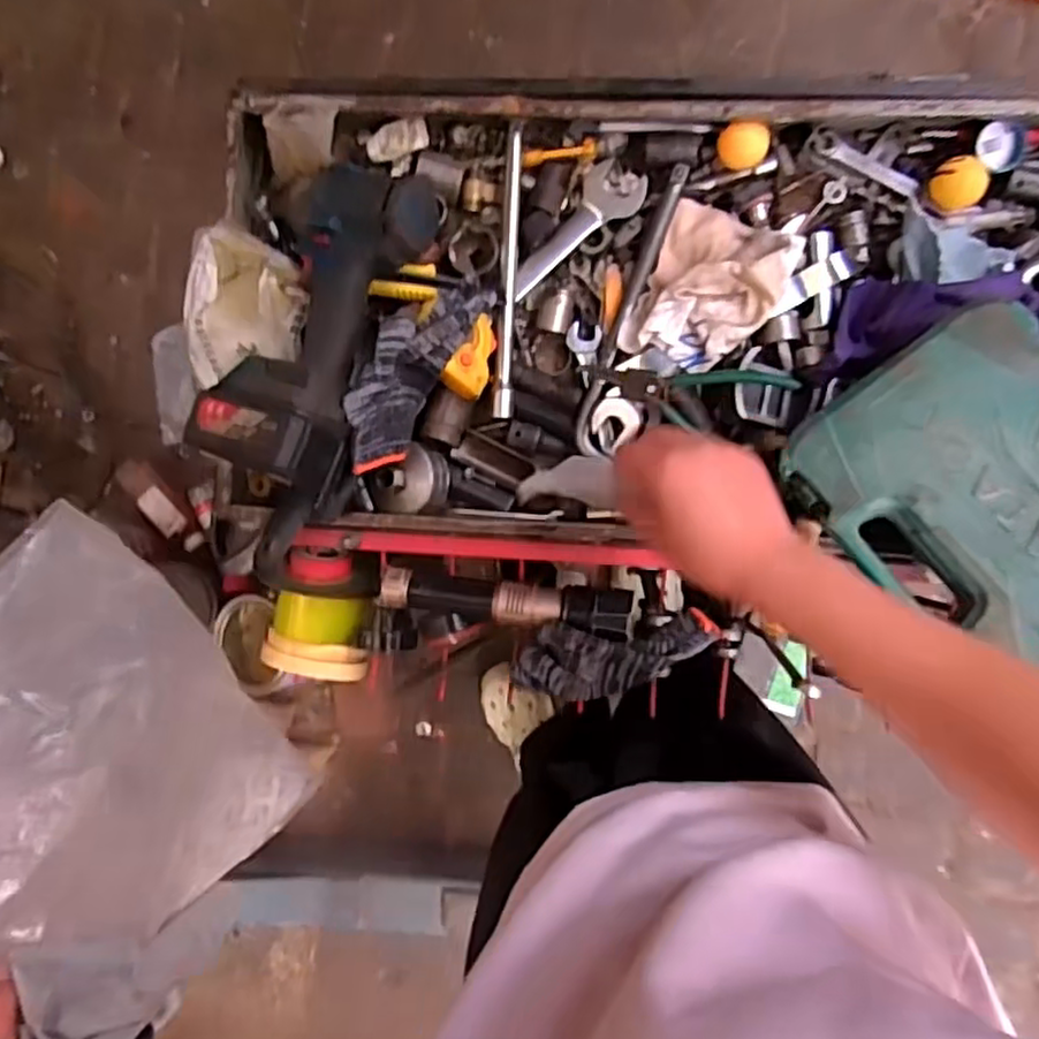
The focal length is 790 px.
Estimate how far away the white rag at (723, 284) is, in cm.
63.4
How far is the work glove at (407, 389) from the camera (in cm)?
61.9
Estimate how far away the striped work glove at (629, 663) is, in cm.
65.1
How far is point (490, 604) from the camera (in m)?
0.64
